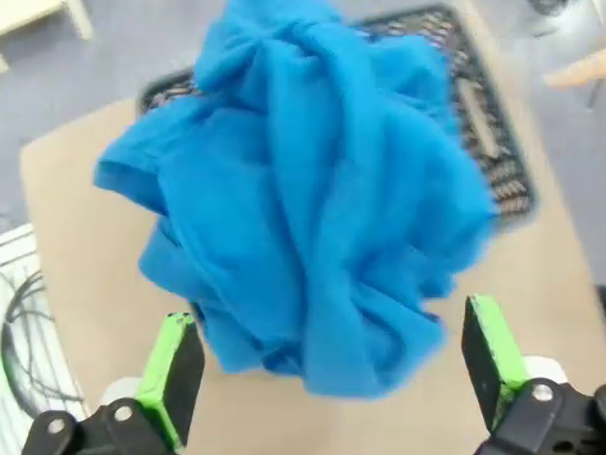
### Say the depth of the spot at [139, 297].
467 mm

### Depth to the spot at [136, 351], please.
460 mm

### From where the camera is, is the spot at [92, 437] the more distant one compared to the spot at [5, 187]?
no

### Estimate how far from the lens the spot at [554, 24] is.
1446 mm

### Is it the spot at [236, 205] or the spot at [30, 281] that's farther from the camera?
the spot at [30, 281]

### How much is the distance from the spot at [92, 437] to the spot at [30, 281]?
607 mm

